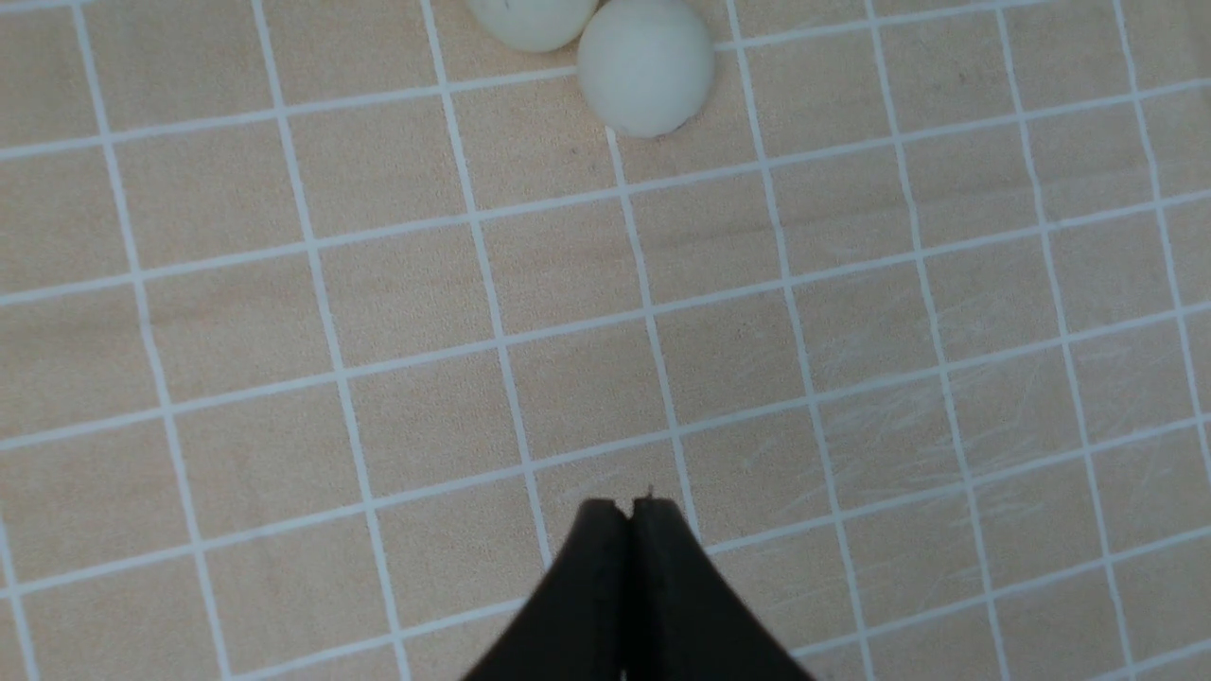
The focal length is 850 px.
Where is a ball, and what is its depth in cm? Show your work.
Position in the image: (645, 53)
Edges: (577, 69), (714, 69)
Apparent size = 714 - 577 = 137 px
Real size ≈ 3.9 cm
Depth = focal length * real size / apparent size = 850 * 3.9 / 137 = 24.2 cm
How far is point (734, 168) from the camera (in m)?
0.274
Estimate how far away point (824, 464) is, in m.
0.278
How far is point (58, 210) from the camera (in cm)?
23.6
